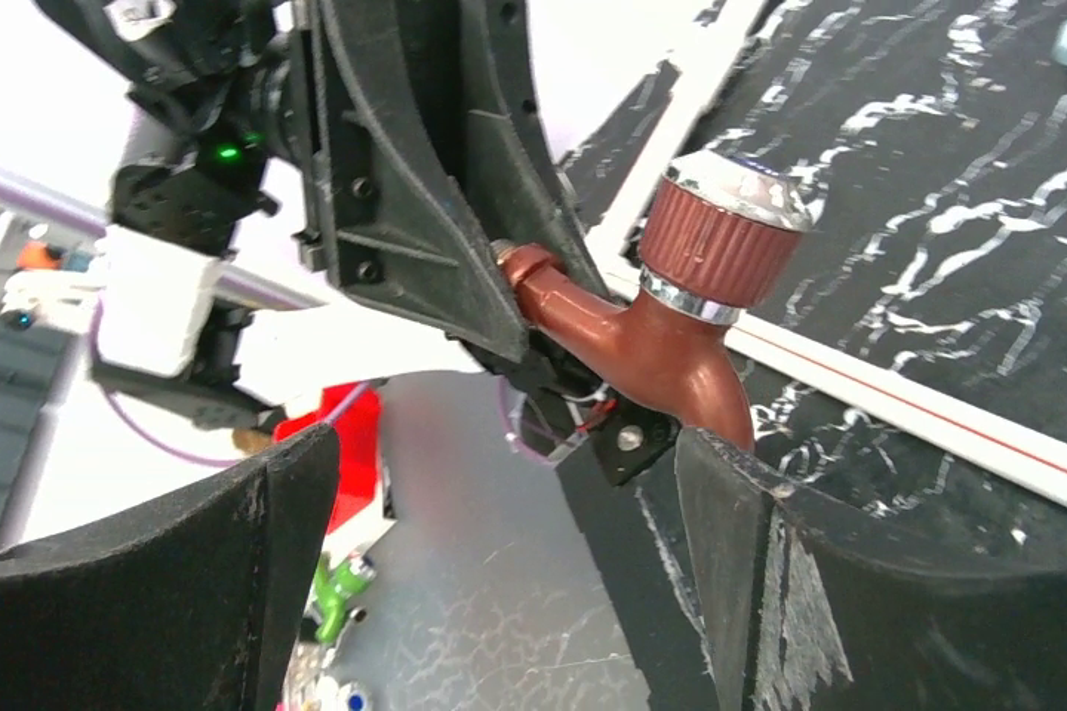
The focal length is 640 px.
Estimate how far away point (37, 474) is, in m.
1.990
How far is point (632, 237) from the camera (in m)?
0.554
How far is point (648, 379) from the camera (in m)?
0.174
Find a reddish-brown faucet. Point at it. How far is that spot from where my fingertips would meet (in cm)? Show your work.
Where the fingertips would meet: pixel (505, 438), depth ~ 14.9 cm
Reddish-brown faucet: pixel (728, 222), depth ~ 14.7 cm
Ahead = object depth - fingertip depth = 14.7 - 14.9 = -0.2 cm
Right of the fingertips ~ 5.1 cm
Down from the fingertips ~ -4.9 cm
Total distance = sqrt(ahead**2 + right**2 + down**2) = sqrt((-0.2)**2 + 5.1**2 + (-4.9)**2) = 7.1 cm
